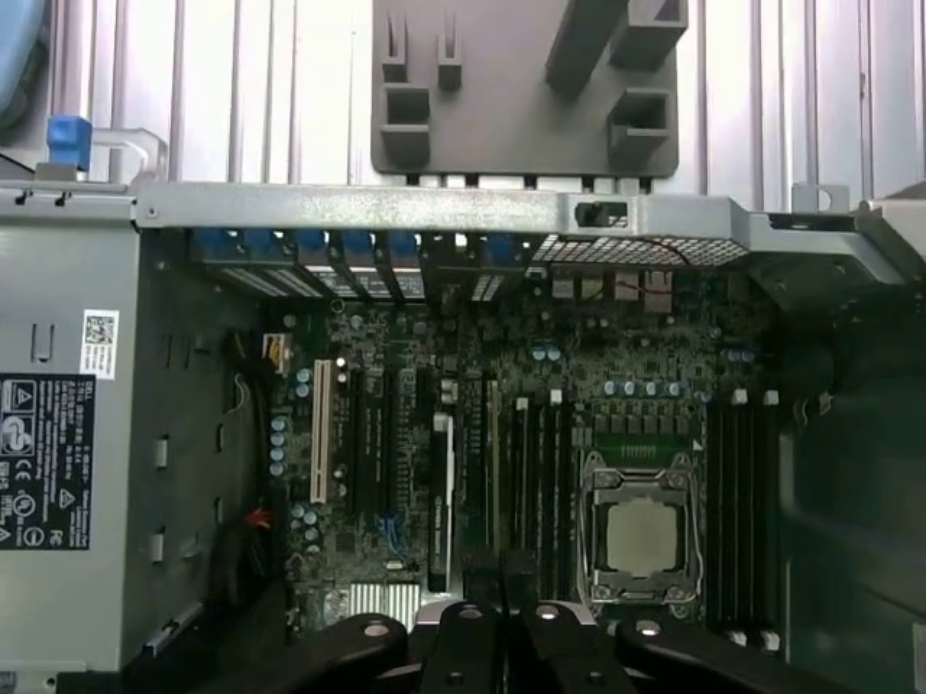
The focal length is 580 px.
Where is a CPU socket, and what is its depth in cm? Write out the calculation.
Position in the image: (637, 535)
Opposite edges: (582, 529), (698, 529)
Size in the image = 698 − 582 = 116 px
Actual size ≈ 7.3 cm
Depth = focal length × actual size ÷ size in the image = 580 × 7.3 ÷ 116 = 36.5 cm
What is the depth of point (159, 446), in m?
0.233
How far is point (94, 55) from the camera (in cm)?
38.3
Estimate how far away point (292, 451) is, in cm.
35.3
